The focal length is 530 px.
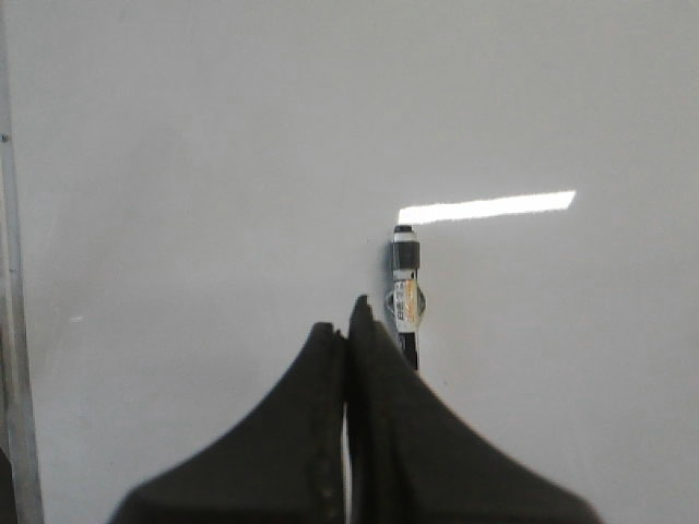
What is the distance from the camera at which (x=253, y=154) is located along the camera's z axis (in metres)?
0.420

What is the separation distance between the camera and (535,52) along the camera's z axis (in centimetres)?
41.5

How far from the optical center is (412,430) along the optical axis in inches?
2.97

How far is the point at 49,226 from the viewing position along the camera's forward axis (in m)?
0.422

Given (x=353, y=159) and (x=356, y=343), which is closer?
(x=356, y=343)

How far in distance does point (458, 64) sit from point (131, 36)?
10.12 inches

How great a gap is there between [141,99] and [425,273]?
261mm

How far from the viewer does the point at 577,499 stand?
0.061 meters

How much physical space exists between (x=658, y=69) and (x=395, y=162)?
0.691ft

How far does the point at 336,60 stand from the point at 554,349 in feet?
0.916

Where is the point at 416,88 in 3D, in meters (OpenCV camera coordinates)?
(0.052, -0.116, 0.418)

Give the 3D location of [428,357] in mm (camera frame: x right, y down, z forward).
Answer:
(60, 93, 414)

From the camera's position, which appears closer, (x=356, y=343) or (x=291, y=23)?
(x=356, y=343)

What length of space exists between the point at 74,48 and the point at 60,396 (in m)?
0.273

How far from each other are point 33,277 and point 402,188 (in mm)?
296

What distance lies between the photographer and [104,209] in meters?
0.422

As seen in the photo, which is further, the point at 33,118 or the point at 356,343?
the point at 33,118

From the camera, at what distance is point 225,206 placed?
420 millimetres

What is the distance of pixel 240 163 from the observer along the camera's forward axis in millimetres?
420

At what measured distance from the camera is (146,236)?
42.1 centimetres

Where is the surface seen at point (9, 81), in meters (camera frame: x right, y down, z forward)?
(-0.269, -0.123, 0.426)
